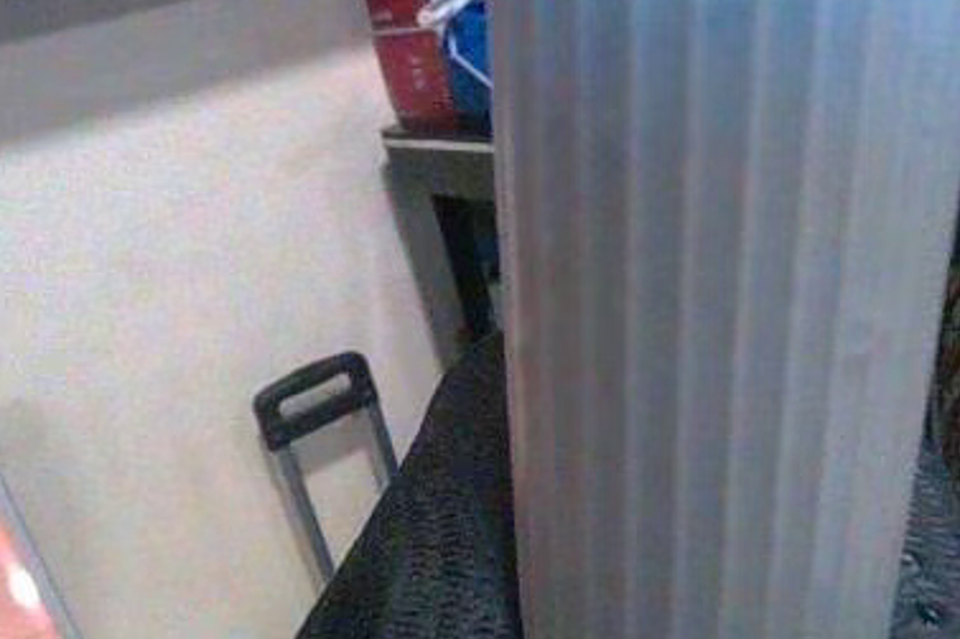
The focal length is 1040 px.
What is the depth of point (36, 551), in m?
1.112
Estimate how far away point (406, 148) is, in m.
1.169
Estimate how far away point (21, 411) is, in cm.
107.9
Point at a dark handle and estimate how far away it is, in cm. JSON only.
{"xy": [281, 428], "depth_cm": 118.8}
